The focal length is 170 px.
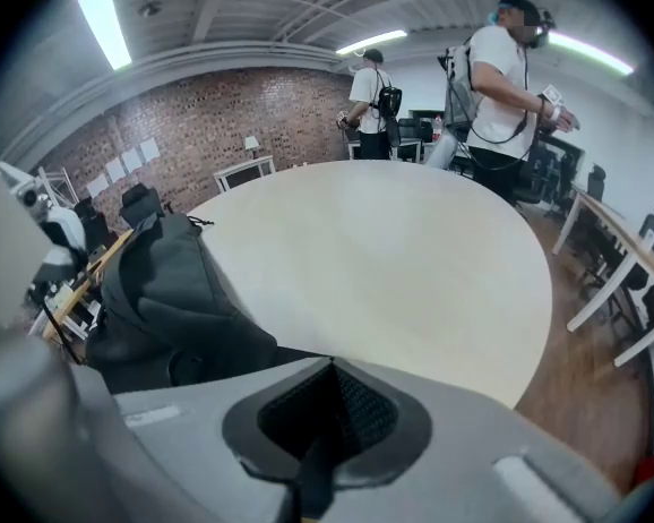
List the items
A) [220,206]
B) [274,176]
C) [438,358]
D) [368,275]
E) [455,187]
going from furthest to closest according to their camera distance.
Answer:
[274,176]
[220,206]
[455,187]
[368,275]
[438,358]

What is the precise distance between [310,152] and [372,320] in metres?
3.950

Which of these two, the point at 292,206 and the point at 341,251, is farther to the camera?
the point at 292,206

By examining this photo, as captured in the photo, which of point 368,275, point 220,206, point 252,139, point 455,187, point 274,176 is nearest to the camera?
point 368,275

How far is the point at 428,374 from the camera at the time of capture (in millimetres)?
95

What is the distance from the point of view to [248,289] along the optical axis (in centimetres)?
18.9

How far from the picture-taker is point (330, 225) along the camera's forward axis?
0.273 m

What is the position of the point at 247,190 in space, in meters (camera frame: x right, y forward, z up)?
(-0.303, 0.596, 0.271)

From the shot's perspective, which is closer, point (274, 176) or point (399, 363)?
point (399, 363)

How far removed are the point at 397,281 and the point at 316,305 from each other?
0.282 ft

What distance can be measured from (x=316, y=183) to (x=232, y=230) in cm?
27.8

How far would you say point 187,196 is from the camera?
2114 millimetres

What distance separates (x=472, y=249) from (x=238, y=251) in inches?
13.47

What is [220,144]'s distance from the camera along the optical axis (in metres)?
2.133

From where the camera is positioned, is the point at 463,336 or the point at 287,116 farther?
the point at 287,116

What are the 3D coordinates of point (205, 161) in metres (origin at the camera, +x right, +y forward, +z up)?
(-1.849, 2.098, 1.539)

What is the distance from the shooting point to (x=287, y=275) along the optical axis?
19.8 centimetres

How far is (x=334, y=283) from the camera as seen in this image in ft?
0.582

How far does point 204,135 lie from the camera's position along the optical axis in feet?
6.263

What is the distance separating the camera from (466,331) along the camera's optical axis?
0.110 metres

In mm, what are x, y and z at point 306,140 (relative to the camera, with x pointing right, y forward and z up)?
(-439, 3084, 2457)

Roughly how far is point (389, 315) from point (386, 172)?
1.646 feet

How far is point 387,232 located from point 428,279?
0.097 m
